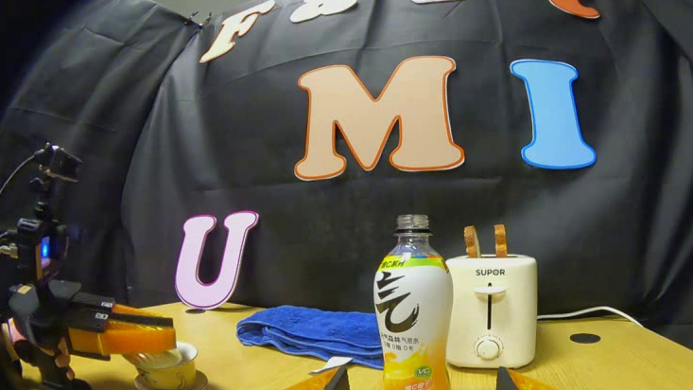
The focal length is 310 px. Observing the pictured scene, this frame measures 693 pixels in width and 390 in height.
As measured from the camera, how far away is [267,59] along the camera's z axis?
0.80m

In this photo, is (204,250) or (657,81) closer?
(657,81)

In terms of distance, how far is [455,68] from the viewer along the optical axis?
586mm

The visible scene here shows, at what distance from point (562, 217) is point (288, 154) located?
0.62 meters

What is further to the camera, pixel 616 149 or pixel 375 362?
pixel 616 149

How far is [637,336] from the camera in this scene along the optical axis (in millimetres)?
258

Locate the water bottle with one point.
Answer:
[412, 327]

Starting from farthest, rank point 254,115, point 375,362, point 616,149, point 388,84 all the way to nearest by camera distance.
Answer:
point 254,115
point 388,84
point 616,149
point 375,362

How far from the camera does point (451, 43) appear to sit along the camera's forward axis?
1.978 feet

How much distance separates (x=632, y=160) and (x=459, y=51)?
463mm

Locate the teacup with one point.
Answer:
(166, 368)

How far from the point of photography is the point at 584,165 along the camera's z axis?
446mm

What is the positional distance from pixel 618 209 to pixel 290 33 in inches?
39.06

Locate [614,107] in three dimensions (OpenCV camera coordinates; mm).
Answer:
(531, -251, 427)

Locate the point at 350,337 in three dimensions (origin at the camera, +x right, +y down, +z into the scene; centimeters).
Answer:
(-0.5, 23.6, 40.3)

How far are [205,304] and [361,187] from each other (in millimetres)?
528

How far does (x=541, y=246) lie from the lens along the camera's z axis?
1.533 ft

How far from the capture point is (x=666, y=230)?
1.069 feet

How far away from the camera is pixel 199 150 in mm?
849
